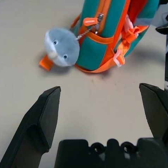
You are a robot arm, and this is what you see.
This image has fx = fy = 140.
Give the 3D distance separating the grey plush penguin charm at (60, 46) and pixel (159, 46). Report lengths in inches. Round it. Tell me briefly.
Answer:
My estimate is 18 inches.
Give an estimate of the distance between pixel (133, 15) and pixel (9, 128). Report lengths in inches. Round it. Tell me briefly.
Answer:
It's about 13 inches.
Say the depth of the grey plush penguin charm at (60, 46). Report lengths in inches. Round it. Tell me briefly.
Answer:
Close to 11 inches.
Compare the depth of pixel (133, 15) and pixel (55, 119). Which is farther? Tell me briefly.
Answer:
Pixel (133, 15) is the farther one.
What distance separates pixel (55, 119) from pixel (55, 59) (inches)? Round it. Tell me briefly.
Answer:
My estimate is 7 inches.
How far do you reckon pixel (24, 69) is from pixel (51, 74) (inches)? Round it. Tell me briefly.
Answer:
Around 2 inches.
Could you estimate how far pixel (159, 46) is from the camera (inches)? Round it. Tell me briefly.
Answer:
It's roughly 22 inches from the lens.
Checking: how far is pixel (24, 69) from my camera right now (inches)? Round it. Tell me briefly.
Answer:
Around 12 inches.
